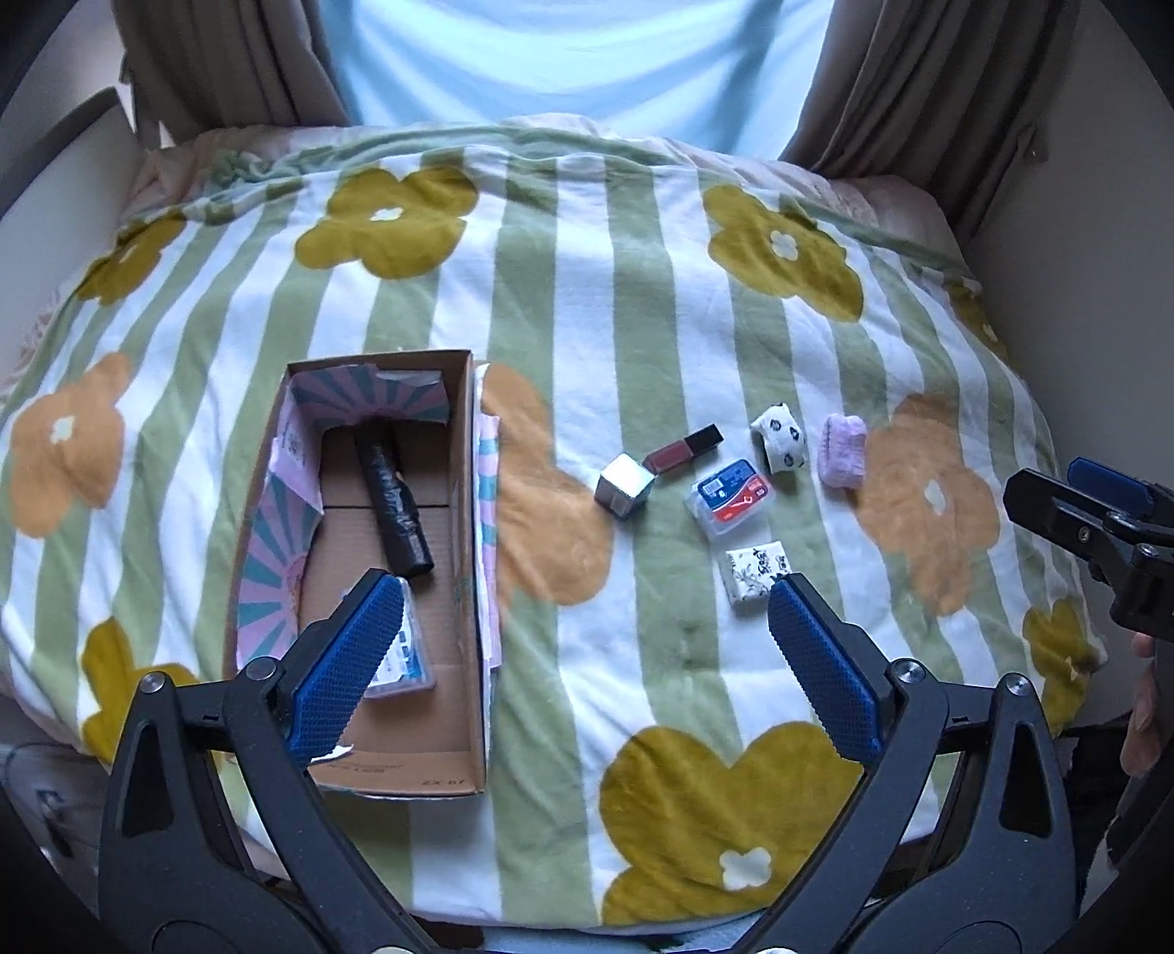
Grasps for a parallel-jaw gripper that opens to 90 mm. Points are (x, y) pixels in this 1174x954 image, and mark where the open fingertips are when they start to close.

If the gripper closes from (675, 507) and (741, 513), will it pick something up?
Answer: No

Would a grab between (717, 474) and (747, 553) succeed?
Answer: No

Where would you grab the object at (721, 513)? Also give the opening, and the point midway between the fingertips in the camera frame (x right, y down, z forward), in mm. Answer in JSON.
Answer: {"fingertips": [[707, 468], [746, 531]], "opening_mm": 73, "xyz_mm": [135, 47, 422]}

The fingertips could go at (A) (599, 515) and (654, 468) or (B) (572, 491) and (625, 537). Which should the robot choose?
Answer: A

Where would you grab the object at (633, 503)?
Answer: [[597, 465], [649, 511]]

